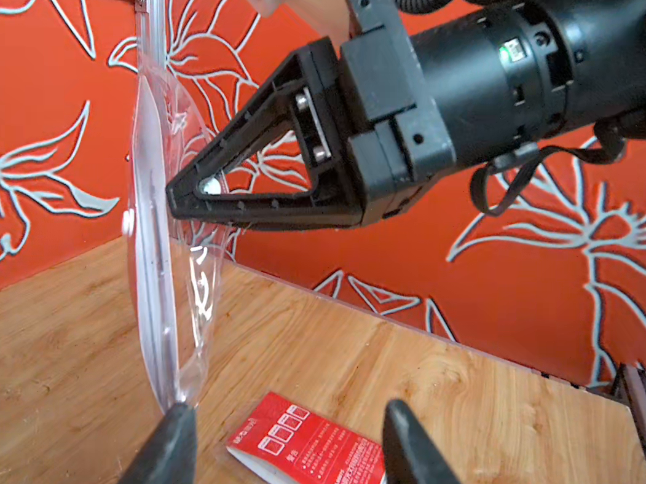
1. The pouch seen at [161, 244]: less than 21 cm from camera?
Yes
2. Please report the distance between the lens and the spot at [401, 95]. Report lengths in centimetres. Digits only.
13
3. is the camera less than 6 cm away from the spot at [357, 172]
No
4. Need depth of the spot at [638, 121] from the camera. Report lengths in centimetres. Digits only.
18
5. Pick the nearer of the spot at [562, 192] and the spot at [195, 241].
spot at [195, 241]
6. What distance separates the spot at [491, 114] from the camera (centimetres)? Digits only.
15
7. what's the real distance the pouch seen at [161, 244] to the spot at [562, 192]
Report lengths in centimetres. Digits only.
48
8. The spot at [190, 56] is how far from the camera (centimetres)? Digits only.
64
